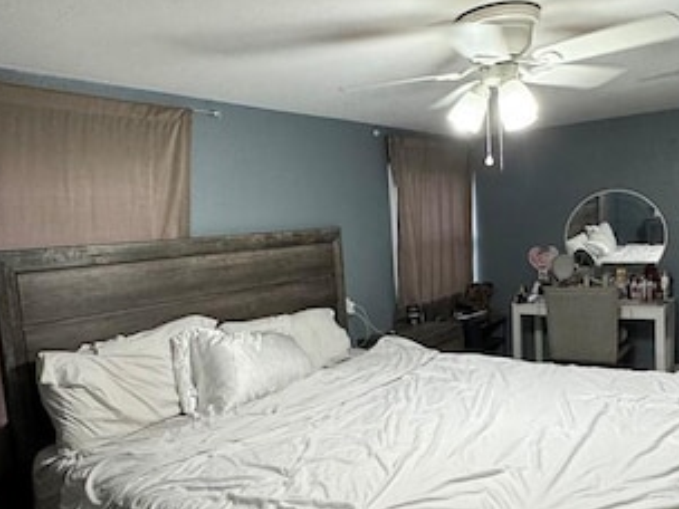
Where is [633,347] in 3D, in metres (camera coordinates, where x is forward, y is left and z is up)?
(4.67, -2.30, -0.74)

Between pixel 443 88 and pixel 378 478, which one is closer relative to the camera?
pixel 378 478

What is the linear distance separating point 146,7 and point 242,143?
1468mm

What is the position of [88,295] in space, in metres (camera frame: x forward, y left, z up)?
(2.56, 1.07, -0.18)

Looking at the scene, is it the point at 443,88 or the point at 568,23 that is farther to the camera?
the point at 443,88

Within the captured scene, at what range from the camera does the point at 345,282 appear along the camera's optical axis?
3.91 meters

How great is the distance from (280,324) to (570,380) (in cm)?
144

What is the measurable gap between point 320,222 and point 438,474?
2227 millimetres

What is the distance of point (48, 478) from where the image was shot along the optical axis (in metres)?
2.13

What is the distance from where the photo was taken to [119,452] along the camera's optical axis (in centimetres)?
211

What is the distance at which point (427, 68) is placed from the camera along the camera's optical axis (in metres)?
2.77

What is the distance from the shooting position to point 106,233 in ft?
8.81

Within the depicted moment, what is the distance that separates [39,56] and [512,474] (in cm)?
224

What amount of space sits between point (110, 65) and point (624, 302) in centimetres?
370

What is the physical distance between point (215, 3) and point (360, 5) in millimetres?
448

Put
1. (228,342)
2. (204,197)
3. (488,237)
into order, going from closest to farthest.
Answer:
(228,342)
(204,197)
(488,237)

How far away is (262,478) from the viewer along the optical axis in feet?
5.96

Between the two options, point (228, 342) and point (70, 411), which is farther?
point (228, 342)

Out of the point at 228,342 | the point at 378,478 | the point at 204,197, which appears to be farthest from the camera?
the point at 204,197

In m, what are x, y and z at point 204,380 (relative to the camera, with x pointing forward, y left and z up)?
(2.55, 0.58, -0.55)

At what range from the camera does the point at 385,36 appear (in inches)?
89.3

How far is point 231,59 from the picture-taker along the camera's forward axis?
2.47 metres

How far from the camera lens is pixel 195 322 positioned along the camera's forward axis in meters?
2.79
